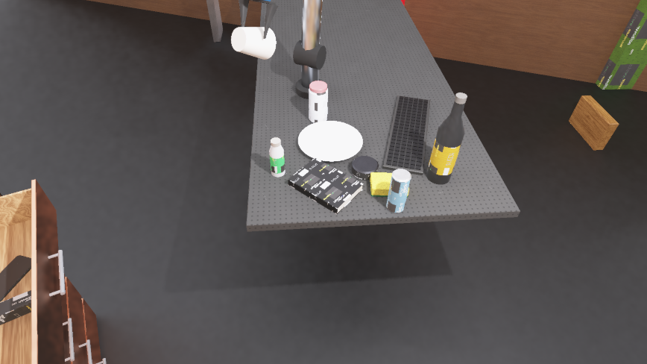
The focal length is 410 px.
How far back from the lens is the bottle at [276, 157] in m? -> 1.24 meters.
Tell me the distance from the camera to the can at [364, 167]. In m, please. -> 1.29 meters.
Distance of the plate at [330, 141] from the lens in m? -> 1.43 meters.
